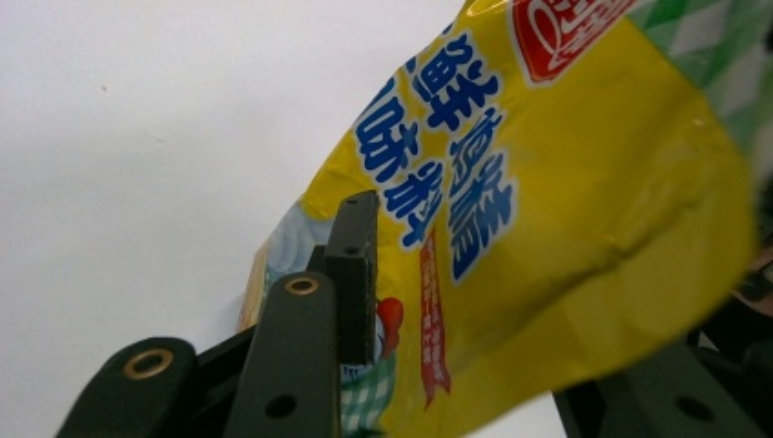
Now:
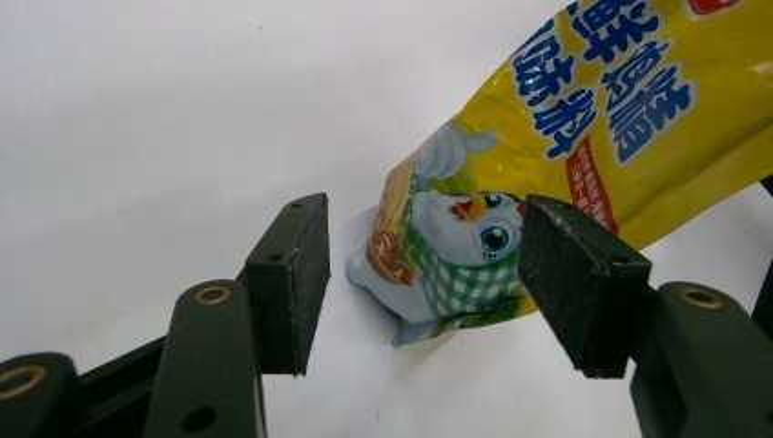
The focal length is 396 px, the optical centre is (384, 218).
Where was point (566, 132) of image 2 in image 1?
[419, 214]
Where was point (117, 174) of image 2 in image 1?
out of view
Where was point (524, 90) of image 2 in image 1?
[370, 164]
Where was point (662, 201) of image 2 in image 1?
[485, 362]
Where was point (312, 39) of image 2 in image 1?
[175, 94]
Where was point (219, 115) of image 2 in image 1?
[42, 207]
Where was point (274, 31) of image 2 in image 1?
[124, 92]
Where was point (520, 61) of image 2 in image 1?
[363, 128]
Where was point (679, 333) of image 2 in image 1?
on the gripper
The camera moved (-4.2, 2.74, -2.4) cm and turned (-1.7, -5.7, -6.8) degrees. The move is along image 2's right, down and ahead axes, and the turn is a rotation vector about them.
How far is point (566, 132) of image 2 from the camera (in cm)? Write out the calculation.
Match in image 1: (419, 214)
Lens distortion: small
With the camera's turn undone = (419, 214) rotated by (1.7, 5.7, 6.8) degrees = (460, 209)
Shift in x = 460 - 566 = -106 px
Pixels from centre = 460 - 384 = 76 px
Depth = (focal length * move right - pixels from centre * move ahead) / shift = (396 * (-4.2) - 76 * (-2.4)) / (-106) = (-1663.2 - (-182.4)) / (-106) = -1480.8 / (-106) = 14.0 cm
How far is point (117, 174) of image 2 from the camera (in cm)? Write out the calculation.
Match in image 1: out of view, so can't triangulate
Estimated depth ≈ 17.1 cm
